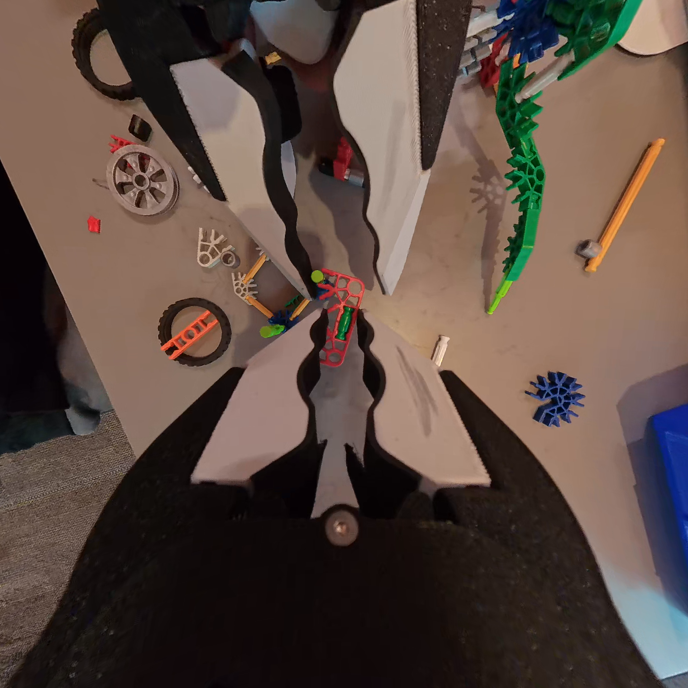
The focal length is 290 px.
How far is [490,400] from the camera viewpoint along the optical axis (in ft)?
0.667

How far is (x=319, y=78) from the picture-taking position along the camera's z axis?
0.389 ft

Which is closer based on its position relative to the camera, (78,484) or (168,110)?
(168,110)

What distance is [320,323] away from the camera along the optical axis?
126 millimetres

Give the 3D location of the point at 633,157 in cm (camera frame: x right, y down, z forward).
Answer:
(18.5, -11.9, 18.4)

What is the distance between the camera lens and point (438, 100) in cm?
8.5

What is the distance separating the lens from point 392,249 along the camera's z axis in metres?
0.123

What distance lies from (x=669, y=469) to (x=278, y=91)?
0.318m

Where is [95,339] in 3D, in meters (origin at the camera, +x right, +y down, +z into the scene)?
(-0.166, -0.003, 0.192)

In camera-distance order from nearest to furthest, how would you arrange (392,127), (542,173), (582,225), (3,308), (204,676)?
(204,676)
(392,127)
(542,173)
(582,225)
(3,308)

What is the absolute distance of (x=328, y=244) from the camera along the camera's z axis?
0.189m

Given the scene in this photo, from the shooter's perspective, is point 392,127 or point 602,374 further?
point 602,374

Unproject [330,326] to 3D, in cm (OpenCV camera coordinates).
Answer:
(-0.9, -1.1, 17.9)

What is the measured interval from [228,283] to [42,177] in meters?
0.128

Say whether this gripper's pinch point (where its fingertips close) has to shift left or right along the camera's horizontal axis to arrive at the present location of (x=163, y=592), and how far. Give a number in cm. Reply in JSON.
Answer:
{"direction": "left", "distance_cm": 2.8}

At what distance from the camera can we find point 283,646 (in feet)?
0.128

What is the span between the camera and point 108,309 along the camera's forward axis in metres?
0.190

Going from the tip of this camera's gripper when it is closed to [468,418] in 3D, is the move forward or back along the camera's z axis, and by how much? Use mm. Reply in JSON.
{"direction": "back", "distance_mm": 74}

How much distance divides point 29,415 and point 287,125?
36.6 centimetres

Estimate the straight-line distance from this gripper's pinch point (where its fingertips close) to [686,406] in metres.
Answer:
0.249

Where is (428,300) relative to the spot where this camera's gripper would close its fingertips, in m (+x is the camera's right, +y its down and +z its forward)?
(0.056, -0.014, 0.042)

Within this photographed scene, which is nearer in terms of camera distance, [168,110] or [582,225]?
[168,110]

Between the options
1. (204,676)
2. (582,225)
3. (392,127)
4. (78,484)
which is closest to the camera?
(204,676)

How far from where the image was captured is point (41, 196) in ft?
0.593

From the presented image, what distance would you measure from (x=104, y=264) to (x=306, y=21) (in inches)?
7.00

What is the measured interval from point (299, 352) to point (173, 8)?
101mm
